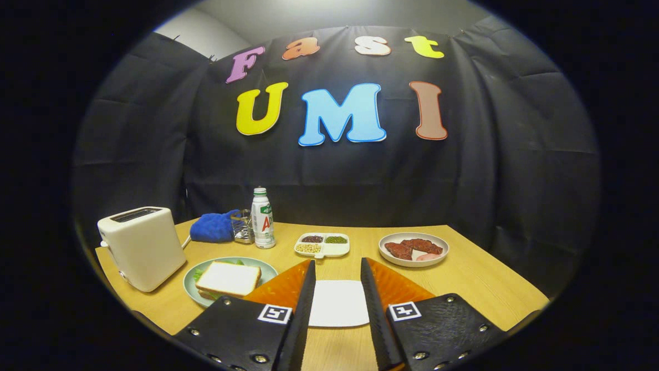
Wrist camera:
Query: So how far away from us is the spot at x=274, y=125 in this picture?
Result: 78.6 cm
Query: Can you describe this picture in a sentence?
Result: A two-fingered gripper faces a table set with a toaster, a bottle and several dishes of food, in front of a black backdrop with colourful letters.
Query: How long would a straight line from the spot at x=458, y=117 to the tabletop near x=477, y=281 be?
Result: 68.6 cm
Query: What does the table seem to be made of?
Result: It looks like it is made of light-coloured wood.
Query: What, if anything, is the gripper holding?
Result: The gripper doesn't appear to be holding anything; its jaws are open.
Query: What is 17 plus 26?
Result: 43
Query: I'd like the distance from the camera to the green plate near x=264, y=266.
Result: 35.7 cm
